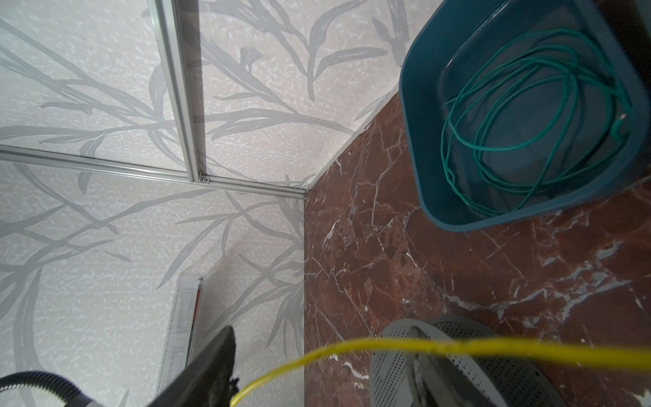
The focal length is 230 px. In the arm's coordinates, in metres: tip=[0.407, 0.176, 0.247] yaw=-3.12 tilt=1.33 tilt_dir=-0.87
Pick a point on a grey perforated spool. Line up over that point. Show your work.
Grey perforated spool: at (518, 386)
Going straight down, the gripper lands at: (602, 319)
Offset right in the picture ≈ -0.066 m
Offset up in the picture ≈ -0.055 m
Picture right, in the arm's axes = (cos(yaw), sin(yaw)) = (cos(-3.12), sin(-3.12)) = (-1.000, -0.022)
Picture up, in the arm's axes = (-sin(yaw), cos(yaw)) = (0.022, -1.000)
Move = offset right × picture right + offset up × picture up = -0.066 × (-1.000, -0.022) + (-0.055) × (0.022, -1.000) = (0.065, 0.056) m
Target = tip + move = (0.407, 0.176) + (0.065, 0.056) = (0.472, 0.232) m
Distance to move = √(0.065² + 0.056²) = 0.086 m
Already lined up (within 0.02 m)? 0.086 ≥ 0.02, so no
